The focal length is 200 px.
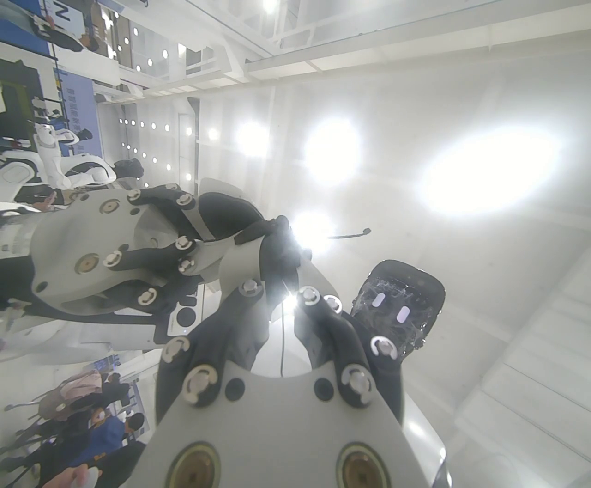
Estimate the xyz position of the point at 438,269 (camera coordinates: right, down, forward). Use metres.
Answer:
(2.408, 0.425, 3.214)

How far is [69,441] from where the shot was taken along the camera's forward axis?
236.4cm

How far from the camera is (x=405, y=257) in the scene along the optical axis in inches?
136.62

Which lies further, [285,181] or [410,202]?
[285,181]

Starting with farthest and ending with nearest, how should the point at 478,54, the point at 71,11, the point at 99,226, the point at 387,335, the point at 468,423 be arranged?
the point at 71,11 > the point at 468,423 > the point at 478,54 > the point at 387,335 > the point at 99,226

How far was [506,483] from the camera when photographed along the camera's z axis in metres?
3.016

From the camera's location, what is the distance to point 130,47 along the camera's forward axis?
199.80 inches

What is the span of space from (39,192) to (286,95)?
4.385 metres

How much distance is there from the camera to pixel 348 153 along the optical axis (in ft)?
12.448

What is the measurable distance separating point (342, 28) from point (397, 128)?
6.297ft

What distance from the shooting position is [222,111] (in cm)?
534.4

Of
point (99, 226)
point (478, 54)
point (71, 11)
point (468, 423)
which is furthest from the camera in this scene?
point (71, 11)

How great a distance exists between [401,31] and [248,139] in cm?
332.4

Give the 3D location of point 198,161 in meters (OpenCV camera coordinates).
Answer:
(-2.386, -2.243, 5.714)

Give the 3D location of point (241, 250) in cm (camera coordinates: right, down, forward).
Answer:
(-2.4, 0.5, 11.4)

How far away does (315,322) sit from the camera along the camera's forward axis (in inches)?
3.26

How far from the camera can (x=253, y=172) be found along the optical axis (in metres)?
5.043

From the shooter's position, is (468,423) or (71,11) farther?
(71,11)

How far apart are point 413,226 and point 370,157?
4.549 ft

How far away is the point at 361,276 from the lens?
393.0 cm

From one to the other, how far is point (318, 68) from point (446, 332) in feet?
17.151

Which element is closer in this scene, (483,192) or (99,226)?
(99,226)

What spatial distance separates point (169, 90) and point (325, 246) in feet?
19.325
